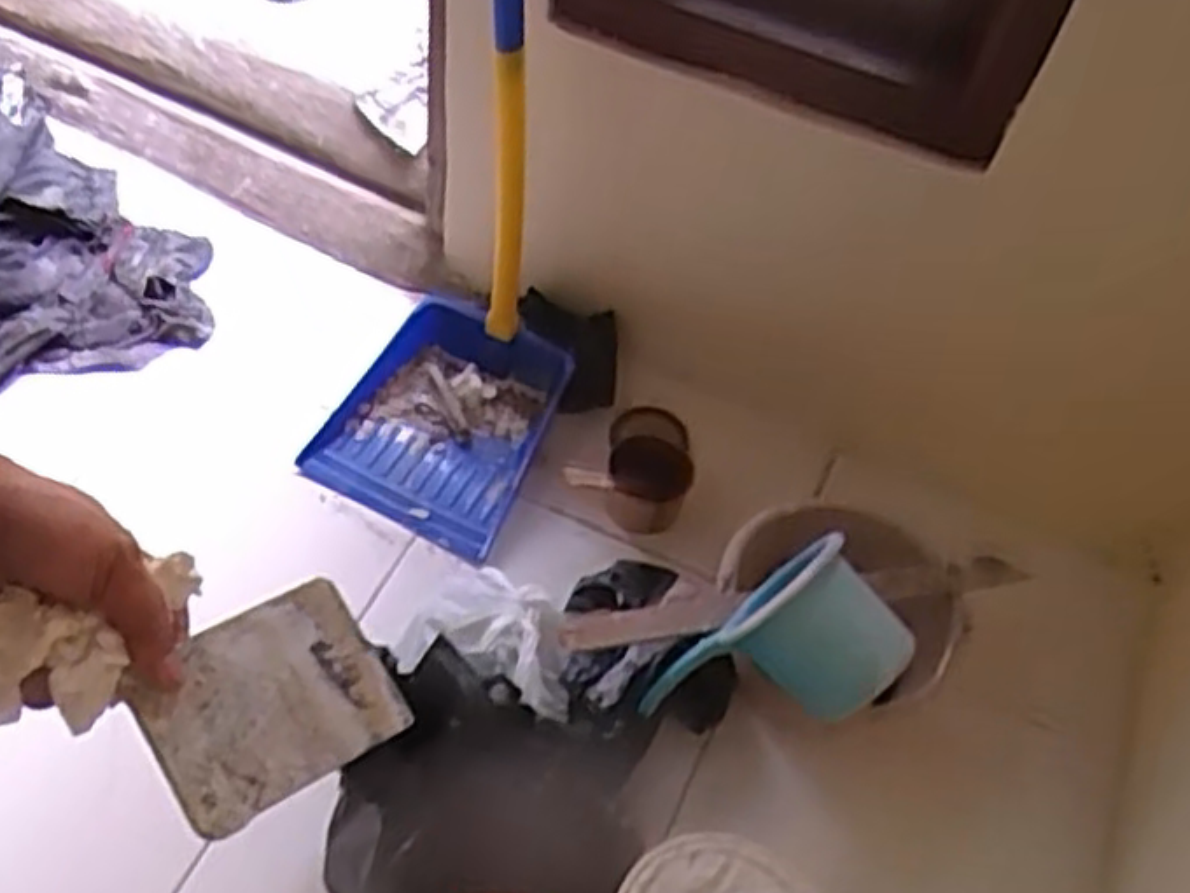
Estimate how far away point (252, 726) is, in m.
0.47
